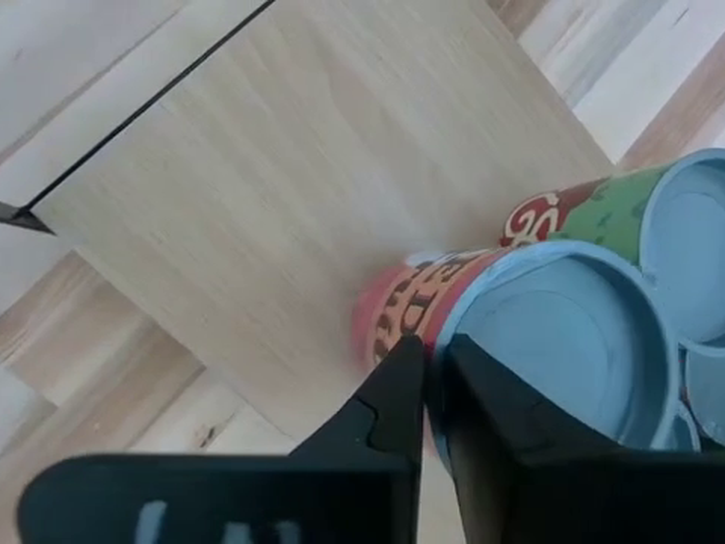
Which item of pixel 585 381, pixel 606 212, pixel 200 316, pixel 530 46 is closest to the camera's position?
pixel 585 381

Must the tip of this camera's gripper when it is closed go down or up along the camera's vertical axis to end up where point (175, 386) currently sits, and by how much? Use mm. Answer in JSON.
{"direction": "down", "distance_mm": 35}

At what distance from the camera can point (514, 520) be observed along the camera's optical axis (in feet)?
0.216

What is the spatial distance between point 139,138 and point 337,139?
77mm

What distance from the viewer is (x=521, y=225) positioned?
208 mm

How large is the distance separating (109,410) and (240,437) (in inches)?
2.40

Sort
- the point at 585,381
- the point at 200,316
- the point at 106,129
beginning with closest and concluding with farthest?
the point at 585,381
the point at 200,316
the point at 106,129

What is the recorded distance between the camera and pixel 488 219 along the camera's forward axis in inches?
8.95

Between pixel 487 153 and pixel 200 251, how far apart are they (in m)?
0.135

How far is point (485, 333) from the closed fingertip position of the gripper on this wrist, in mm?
20

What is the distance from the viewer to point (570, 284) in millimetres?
125

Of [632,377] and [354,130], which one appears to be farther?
[354,130]

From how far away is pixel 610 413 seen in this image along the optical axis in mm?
128

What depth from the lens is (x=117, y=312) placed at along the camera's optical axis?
0.746 ft

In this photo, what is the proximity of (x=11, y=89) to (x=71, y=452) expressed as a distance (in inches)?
6.36

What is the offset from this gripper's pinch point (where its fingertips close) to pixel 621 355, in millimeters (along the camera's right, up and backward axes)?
(55, -3, -20)

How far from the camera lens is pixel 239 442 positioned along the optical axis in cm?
24.1

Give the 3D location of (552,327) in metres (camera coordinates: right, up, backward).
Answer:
(0.049, -0.014, -0.125)

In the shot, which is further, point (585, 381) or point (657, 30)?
point (657, 30)

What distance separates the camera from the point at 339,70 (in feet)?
0.681

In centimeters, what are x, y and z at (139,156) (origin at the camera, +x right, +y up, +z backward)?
(-8.4, 4.4, -18.9)

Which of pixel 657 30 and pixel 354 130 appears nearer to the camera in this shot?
pixel 354 130

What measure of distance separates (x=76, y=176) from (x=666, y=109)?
326 mm

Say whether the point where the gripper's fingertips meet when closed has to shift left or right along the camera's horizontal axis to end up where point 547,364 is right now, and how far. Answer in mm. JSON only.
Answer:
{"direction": "right", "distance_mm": 33}

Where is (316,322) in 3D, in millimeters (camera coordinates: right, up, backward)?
(-19, -21, -207)

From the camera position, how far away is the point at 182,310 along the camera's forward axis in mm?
193

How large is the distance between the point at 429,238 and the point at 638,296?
10.7cm
